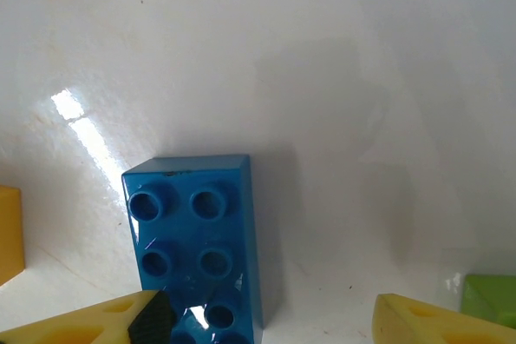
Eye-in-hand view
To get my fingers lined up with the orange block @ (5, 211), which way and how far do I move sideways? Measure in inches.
Best guess: 3.4 inches left.
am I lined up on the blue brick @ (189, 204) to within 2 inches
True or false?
True
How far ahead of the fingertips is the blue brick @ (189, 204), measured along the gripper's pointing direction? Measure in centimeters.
0.8 centimeters forward.
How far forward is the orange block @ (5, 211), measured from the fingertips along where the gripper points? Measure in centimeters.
Around 2.4 centimeters to go.
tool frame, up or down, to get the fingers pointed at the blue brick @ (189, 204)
It's up in the gripper's frame.
